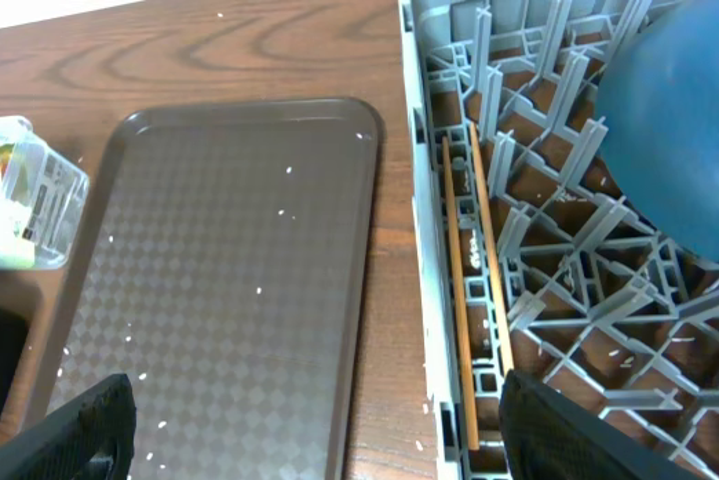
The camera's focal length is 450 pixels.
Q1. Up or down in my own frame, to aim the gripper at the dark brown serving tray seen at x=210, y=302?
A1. down

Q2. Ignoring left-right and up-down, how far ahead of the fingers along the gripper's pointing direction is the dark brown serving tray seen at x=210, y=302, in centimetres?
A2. 27.3

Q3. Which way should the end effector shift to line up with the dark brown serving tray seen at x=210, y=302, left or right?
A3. left

